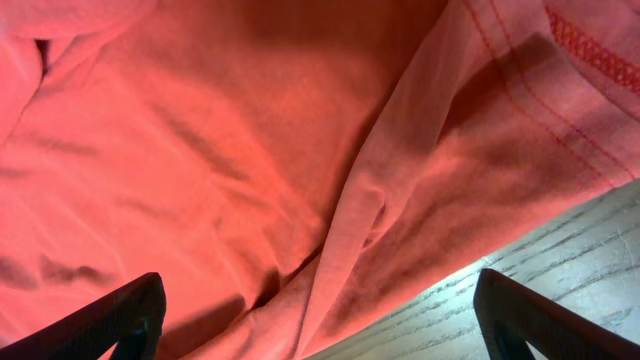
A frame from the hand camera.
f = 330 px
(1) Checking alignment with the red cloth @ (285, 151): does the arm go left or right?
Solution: left
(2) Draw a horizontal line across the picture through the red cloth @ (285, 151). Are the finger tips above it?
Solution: no
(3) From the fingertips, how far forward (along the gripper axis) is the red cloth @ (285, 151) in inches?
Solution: about 3.2 inches
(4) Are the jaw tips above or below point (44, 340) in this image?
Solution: above
